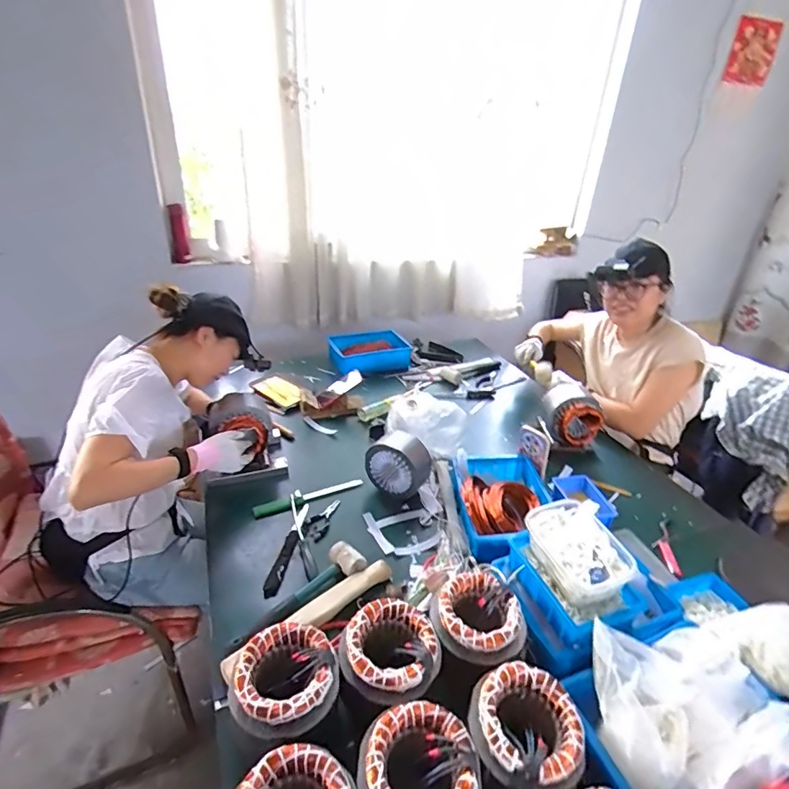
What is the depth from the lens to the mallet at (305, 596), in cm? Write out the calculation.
Edge pixels: (227, 649), (366, 560)
Real size across the view: about 31.0 cm
Size in the image = sqrt((366 - 227)^2 + (649 - 560)^2) = 165 px
Focal length: about 460 px
Distance = focal length * real size / size in the image = 460 * 31.0 / 165 = 86.4 cm
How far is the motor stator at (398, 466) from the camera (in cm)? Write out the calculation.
Edge pixels: (374, 443), (417, 492)
Real size across the view: about 16.4 cm
Size in the image = sqrt((417 - 374)^2 + (492 - 443)^2) = 65 px
Distance = focal length * real size / size in the image = 460 * 16.4 / 65 = 116.1 cm
